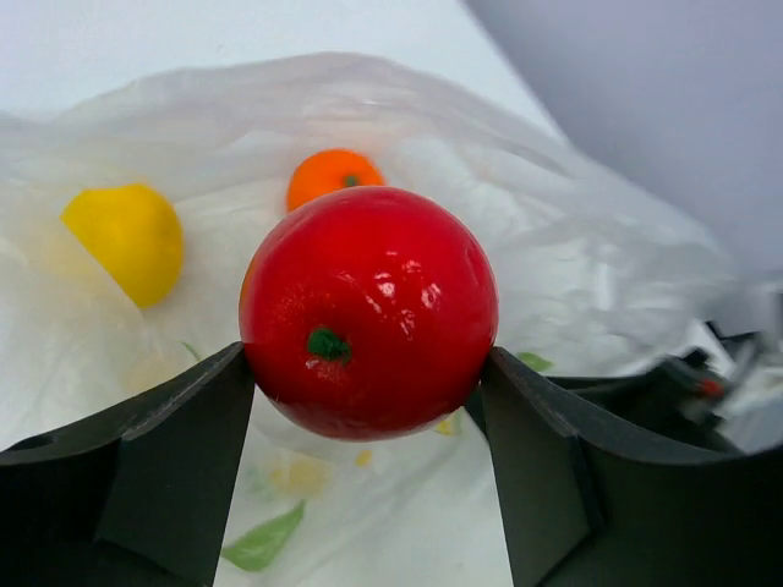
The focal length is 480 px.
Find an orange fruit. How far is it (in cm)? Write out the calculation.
Position in the image: (333, 170)
Edge pixels: (289, 186), (371, 162)
Size in the image = sqrt((371 - 289)^2 + (186 - 162)^2) = 85 px
Physical size: about 6.5 cm
Distance from the camera = focal length * physical size / size in the image = 480 * 6.5 / 85 = 36.7 cm
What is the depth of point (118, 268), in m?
0.266
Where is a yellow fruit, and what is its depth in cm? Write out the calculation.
Position in the image: (126, 225)
Edge pixels: (95, 189), (176, 280)
Size in the image = sqrt((176 - 95)^2 + (280 - 189)^2) = 122 px
Physical size: about 7.4 cm
Distance from the camera = focal length * physical size / size in the image = 480 * 7.4 / 122 = 29.1 cm
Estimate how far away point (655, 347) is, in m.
0.478
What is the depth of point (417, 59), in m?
0.482
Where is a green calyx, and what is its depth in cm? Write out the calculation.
Position in the image: (324, 343)
Edge pixels: (310, 337), (351, 354)
Size in the image = sqrt((351 - 310)^2 + (354 - 337)^2) = 44 px
Physical size: about 1.0 cm
Distance from the camera = focal length * physical size / size in the image = 480 * 1.0 / 44 = 10.9 cm
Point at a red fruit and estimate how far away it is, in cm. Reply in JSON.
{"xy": [368, 300], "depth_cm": 11.2}
